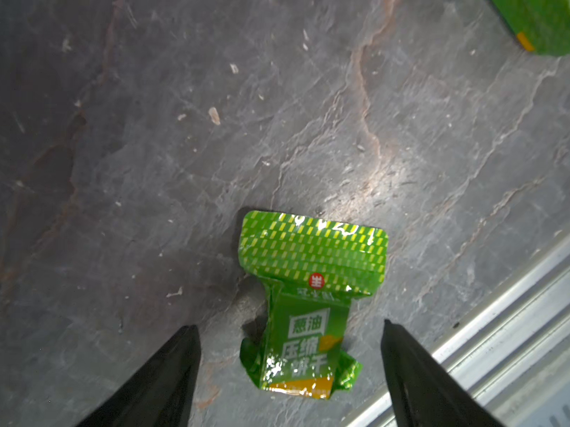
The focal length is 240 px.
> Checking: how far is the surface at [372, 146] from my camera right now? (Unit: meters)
0.109
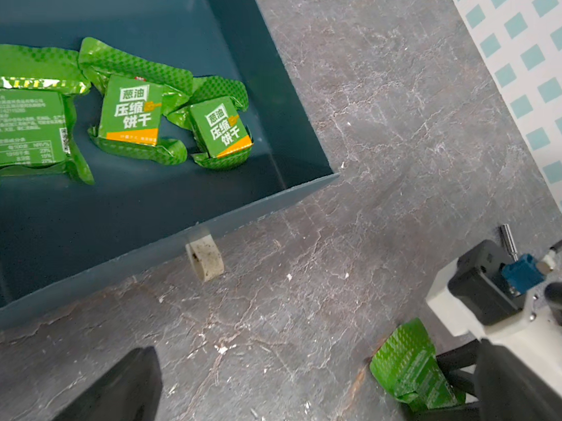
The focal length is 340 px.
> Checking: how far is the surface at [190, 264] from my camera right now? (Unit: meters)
0.234
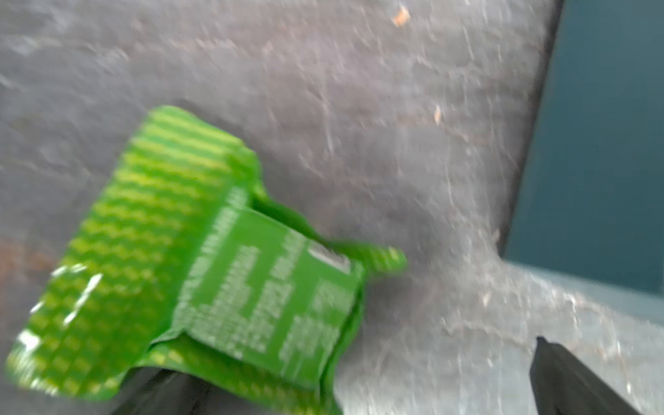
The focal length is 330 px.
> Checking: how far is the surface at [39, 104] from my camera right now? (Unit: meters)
0.095
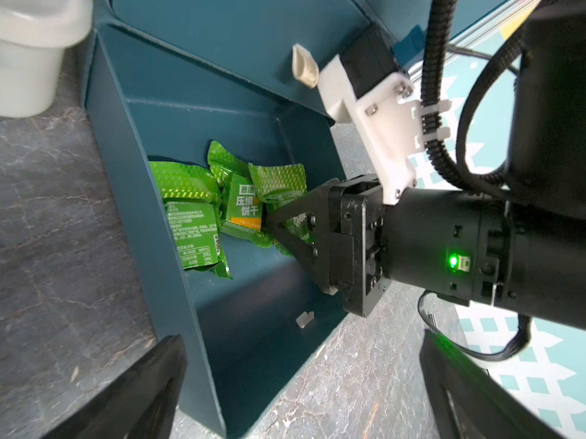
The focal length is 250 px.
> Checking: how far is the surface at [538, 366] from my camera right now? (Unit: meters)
0.525
